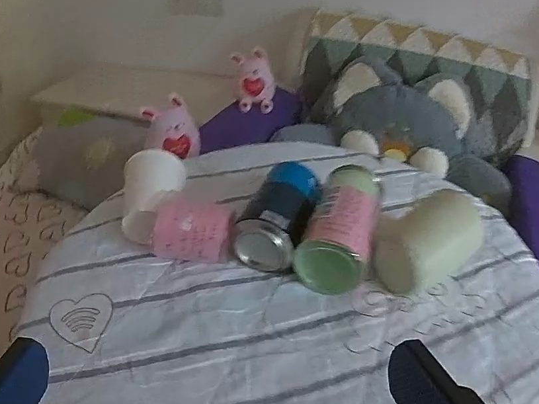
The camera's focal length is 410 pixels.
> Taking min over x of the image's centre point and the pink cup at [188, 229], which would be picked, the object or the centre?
the object
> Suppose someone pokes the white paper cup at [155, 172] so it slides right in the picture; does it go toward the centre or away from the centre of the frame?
toward the centre
